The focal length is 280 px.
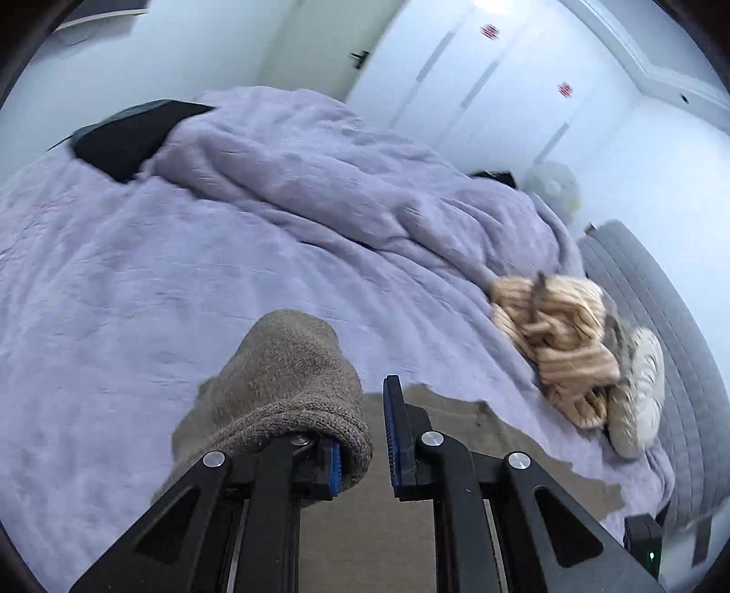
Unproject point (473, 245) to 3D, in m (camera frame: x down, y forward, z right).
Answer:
(-0.125, 0.510, 0.208)

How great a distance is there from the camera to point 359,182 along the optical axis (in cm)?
39.0

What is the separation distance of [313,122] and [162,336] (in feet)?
2.186

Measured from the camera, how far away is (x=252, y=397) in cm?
10.0

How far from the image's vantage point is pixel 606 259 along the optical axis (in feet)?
4.735

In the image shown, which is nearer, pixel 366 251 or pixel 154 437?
pixel 154 437

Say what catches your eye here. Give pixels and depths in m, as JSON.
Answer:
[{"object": "bunched lilac duvet", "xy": [342, 182], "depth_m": 0.378}, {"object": "crumpled beige striped garment", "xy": [561, 346], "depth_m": 0.447}]

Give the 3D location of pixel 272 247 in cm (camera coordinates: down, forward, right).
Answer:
(-7.2, 30.6, -10.9)

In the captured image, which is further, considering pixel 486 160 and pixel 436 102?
pixel 486 160

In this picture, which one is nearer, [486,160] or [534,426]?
[534,426]

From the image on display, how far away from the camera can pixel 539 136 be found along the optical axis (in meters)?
1.230

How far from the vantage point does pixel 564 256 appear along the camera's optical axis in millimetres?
634

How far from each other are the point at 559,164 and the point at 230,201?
1.959 m

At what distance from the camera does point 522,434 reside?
32.6cm

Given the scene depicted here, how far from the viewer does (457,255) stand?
0.494 meters

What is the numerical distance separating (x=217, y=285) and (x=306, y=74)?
177.9 cm

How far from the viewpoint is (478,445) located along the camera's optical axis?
28.5 cm

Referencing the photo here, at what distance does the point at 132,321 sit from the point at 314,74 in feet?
6.012
